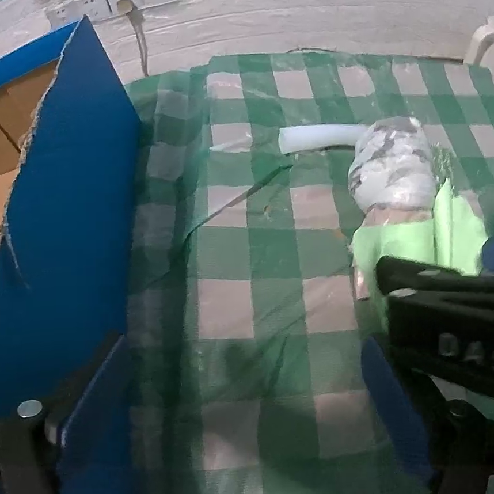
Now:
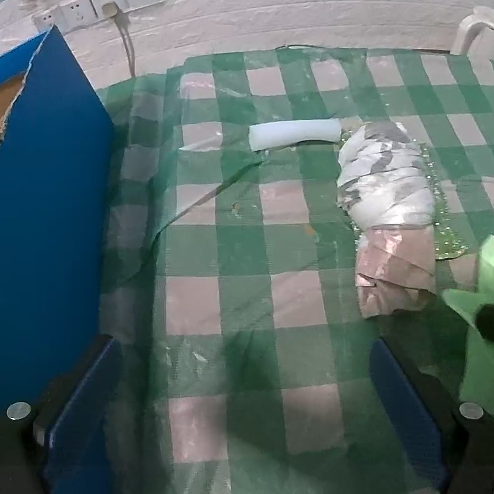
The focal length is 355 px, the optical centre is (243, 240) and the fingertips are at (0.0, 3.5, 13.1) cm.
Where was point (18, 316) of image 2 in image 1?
[50, 318]
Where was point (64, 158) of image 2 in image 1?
[95, 153]
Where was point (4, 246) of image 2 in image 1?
[35, 245]
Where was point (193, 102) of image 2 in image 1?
[220, 102]
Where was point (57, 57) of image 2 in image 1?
[87, 49]
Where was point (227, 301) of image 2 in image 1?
[259, 305]
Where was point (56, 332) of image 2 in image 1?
[87, 334]
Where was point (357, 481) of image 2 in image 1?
[384, 484]
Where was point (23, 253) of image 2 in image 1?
[57, 253]
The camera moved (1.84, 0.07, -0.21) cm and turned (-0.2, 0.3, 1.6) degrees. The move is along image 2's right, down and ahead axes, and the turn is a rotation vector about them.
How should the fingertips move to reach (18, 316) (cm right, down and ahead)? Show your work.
In image 1: (50, 318)
Lens distortion: too large to triangulate
Estimated depth ≈ 12.2 cm
Right of the camera ≈ -9.3 cm
Down from the camera ≈ 3.1 cm
From the fingertips = (right, down, depth) − fingertips = (-9.3, 3.1, 12.2) − (0.0, 3.5, 13.1) = (-9.3, -0.4, -0.9) cm
Is that point where the fingertips would close? no
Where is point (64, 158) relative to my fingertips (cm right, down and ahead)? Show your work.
In image 1: (95, 153)
Lens distortion: too large to triangulate
Estimated depth ≈ 18.9 cm
Right of the camera ≈ -10.7 cm
Down from the camera ≈ -5.0 cm
From the fingertips = (right, down, depth) − fingertips = (-10.7, -5.0, 18.9) − (0.0, 3.5, 13.1) = (-10.7, -8.5, 5.8) cm
Is that point where the fingertips would close? no
